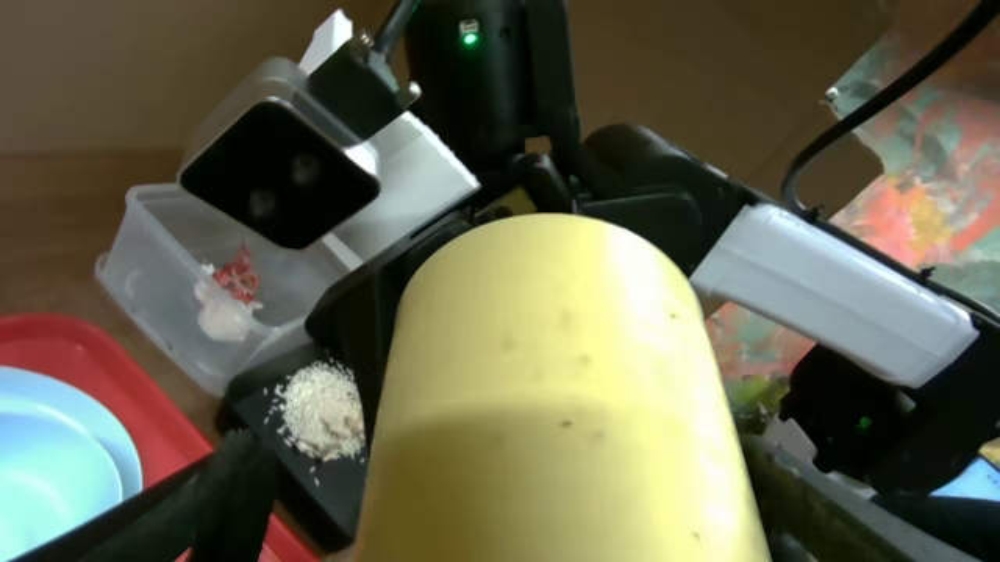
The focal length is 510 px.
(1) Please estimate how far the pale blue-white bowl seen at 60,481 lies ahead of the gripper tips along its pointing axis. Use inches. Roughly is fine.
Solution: roughly 7 inches
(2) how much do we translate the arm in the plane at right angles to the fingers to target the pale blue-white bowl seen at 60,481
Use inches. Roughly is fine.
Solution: left by 11 inches, then down by 8 inches
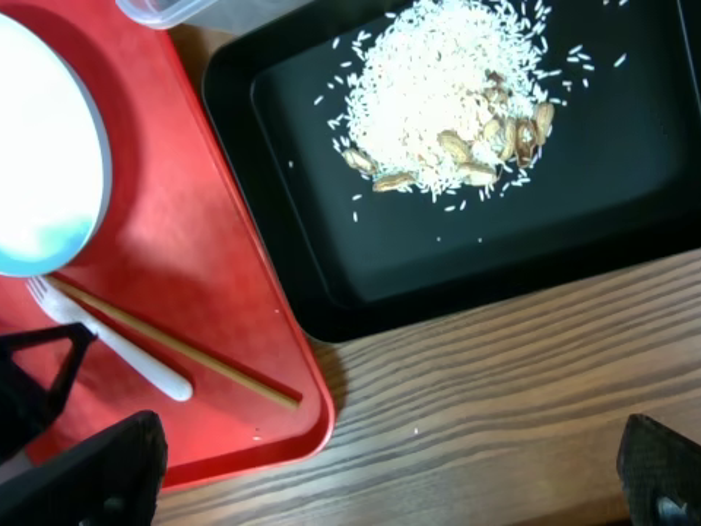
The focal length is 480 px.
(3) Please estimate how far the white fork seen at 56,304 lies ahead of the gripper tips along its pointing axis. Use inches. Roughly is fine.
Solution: roughly 10 inches
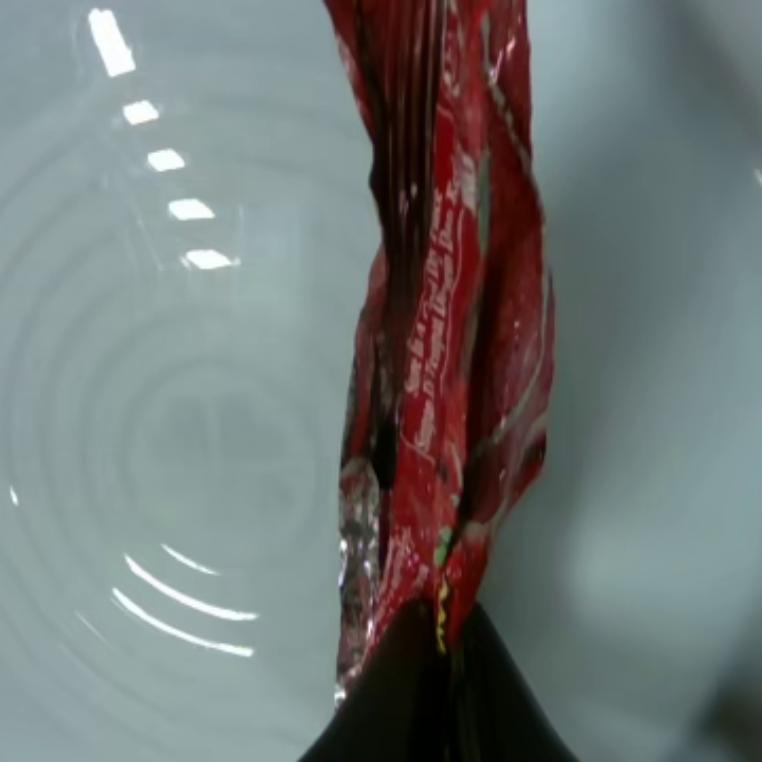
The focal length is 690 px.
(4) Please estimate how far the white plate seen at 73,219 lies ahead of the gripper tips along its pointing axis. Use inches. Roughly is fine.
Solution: roughly 1 inch
